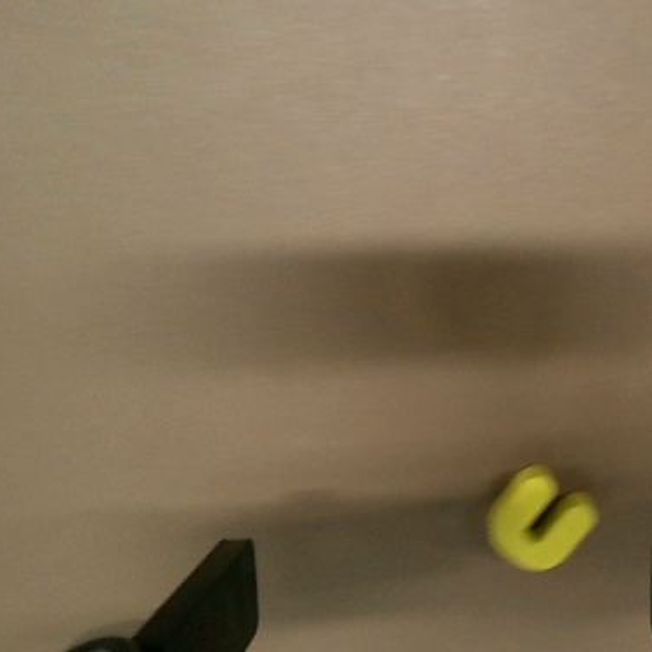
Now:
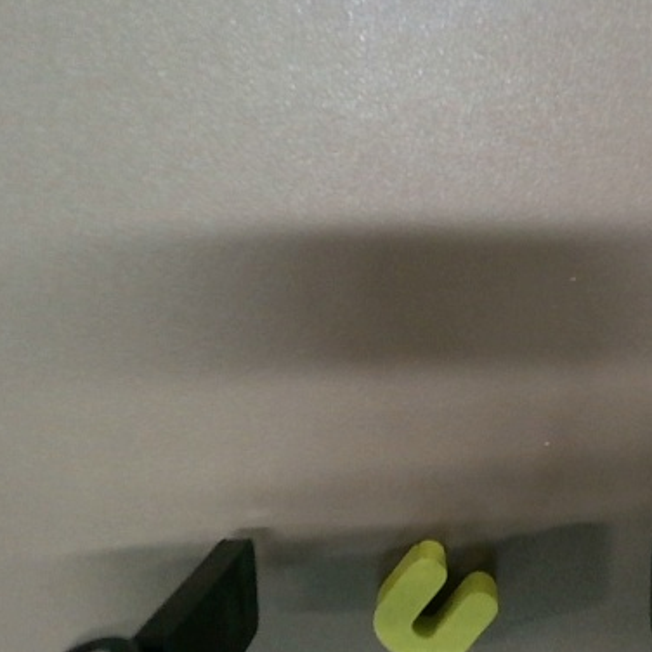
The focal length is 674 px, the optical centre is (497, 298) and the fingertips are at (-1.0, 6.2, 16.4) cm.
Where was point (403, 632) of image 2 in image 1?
[516, 537]
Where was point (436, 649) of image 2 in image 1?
[543, 553]
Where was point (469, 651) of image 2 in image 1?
[565, 559]
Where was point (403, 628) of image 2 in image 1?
[517, 534]
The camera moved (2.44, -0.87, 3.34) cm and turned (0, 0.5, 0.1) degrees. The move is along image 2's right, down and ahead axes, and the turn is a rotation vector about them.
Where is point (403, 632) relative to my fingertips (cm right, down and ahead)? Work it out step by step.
Match in image 1: (516, 537)
Lens distortion: small
Corrected for the turn = (516, 537) rotated by (0, -0.5, -0.1) degrees = (511, 537)
Shift in x = 511 - 403 = 108 px
Pixels from centre = 511 - 497 = 14 px
Depth = (focal length * move right - pixels from centre * move ahead) / shift = (674 * 2.44 - 14 * 3.34) / 108 = (1644.56 - 46.76) / 108 = 1597.8 / 108 = 14.8 cm
Right of the camera = (x - centre x) * depth / focal length = (403 - 497) * 14.8 / 674 = -2.1 cm
Down from the camera = (y - centre y) * depth / focal length = (632 - 298) * 14.8 / 674 = 7.3 cm
Offset = (right, down, depth) - fingertips = (-2.1, 7.3, 14.8) - (-1.0, 6.2, 16.4) = (-1.1, 1.1, -1.6) cm
If I closed now, would that point be between the fingertips? yes
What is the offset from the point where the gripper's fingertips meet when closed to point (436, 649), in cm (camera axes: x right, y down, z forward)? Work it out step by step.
Match in image 1: (543, 553)
Lens distortion: small
Corrected for the turn = (543, 553) rotated by (0, -0.5, -0.1) degrees = (538, 553)
Shift in x = 538 - 436 = 102 px
Pixels from centre = 538 - 497 = 41 px
Depth = (focal length * move right - pixels from centre * move ahead) / shift = (674 * 2.44 - 41 * 3.34) / 102 = (1644.56 - 136.94) / 102 = 1507.62 / 102 = 14.8 cm
Right of the camera = (x - centre x) * depth / focal length = (436 - 497) * 14.8 / 674 = -1.3 cm
Down from the camera = (y - centre y) * depth / focal length = (649 - 298) * 14.8 / 674 = 7.7 cm
Offset = (right, down, depth) - fingertips = (-1.3, 7.7, 14.8) - (-1.0, 6.2, 16.4) = (-0.3, 1.5, -1.6) cm
If I closed now, would that point be between the fingertips? maybe
